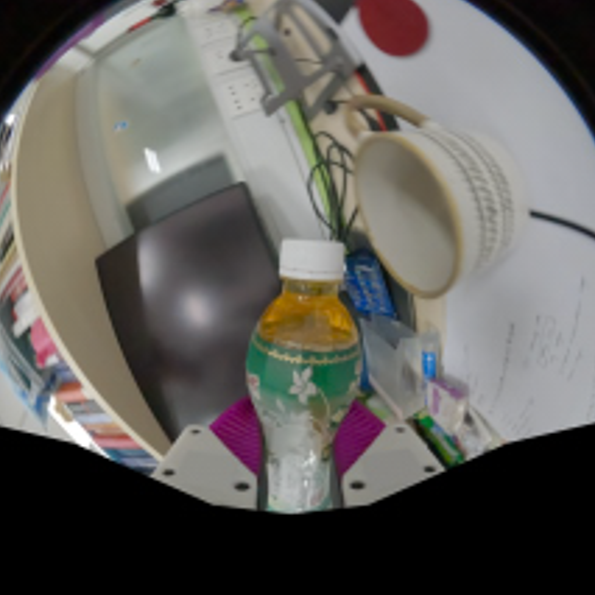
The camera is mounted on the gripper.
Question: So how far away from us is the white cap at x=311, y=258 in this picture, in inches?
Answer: 3.8 in

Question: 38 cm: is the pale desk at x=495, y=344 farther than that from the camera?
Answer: no

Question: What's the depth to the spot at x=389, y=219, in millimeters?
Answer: 146 mm

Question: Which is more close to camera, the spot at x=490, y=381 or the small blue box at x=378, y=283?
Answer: the spot at x=490, y=381

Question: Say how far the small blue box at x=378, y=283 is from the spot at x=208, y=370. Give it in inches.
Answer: 11.4 in

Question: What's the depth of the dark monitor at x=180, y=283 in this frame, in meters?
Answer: 0.349 m

